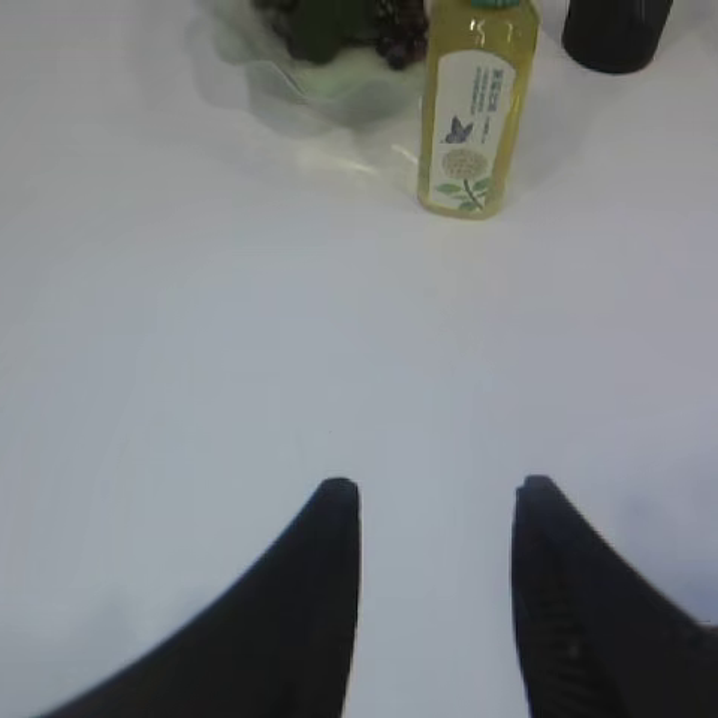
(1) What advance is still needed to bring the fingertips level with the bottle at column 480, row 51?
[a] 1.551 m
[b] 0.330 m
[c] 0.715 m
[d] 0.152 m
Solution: b
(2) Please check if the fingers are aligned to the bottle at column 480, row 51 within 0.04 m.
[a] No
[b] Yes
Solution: a
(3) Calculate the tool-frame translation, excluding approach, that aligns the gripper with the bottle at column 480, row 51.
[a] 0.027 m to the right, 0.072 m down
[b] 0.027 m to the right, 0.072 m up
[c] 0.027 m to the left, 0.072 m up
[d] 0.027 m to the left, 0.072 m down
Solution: b
